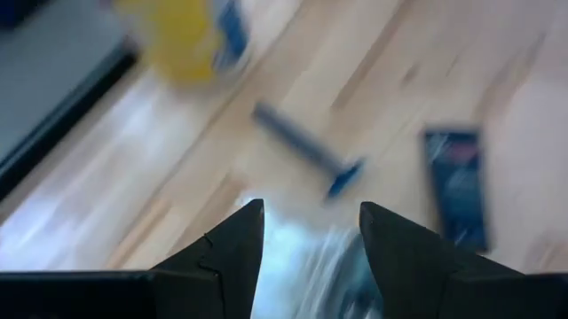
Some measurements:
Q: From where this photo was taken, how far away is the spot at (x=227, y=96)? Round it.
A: 29 cm
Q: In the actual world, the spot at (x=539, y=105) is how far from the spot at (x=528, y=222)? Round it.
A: 10 cm
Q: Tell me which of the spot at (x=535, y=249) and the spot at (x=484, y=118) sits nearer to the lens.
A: The spot at (x=535, y=249)
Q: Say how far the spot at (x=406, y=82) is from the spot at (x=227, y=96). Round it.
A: 17 cm
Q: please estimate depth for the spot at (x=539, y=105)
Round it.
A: 23 cm
